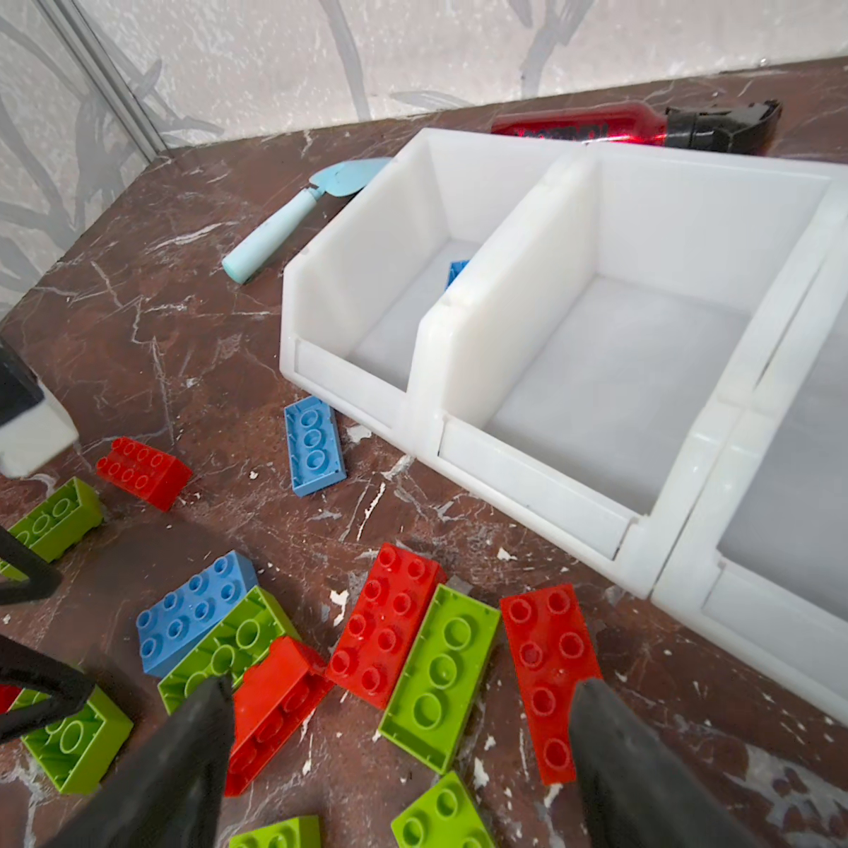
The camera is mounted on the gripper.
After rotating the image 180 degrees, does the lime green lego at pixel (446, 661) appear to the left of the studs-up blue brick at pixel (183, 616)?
Yes.
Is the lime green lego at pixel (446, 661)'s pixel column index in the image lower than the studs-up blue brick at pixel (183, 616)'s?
No.
